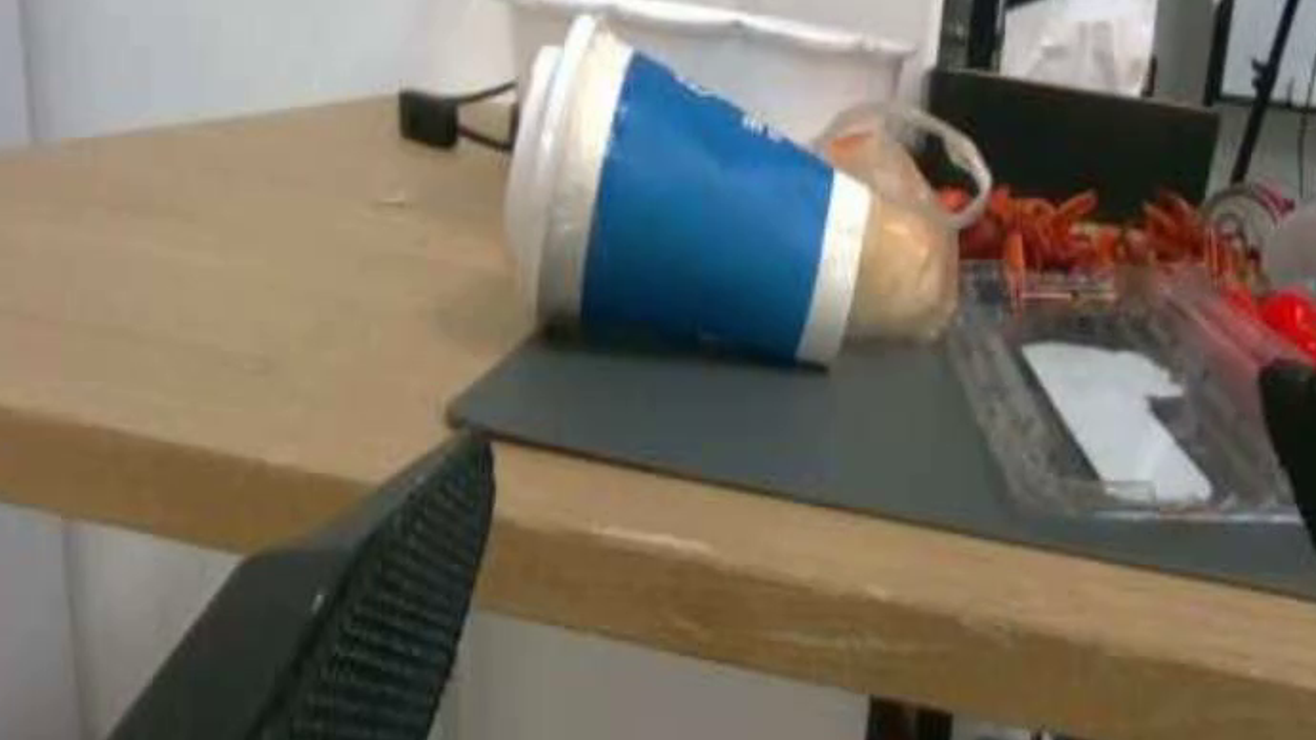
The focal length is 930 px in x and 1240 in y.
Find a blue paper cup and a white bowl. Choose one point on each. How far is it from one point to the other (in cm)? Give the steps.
Blue paper cup: pixel (670, 218), depth ~ 31.8 cm
White bowl: pixel (796, 75), depth ~ 41.2 cm
Difference across the image ~ 7.3 cm
Depth difference = 41.2 - 31.8 = 9.4 cm
Total distance = sqrt(difference across the image**2 + depth difference**2) = sqrt(7.3**2 + 9.4**2) = 11.9 cm
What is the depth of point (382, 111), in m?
0.726
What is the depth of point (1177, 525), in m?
0.269
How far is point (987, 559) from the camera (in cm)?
24.6
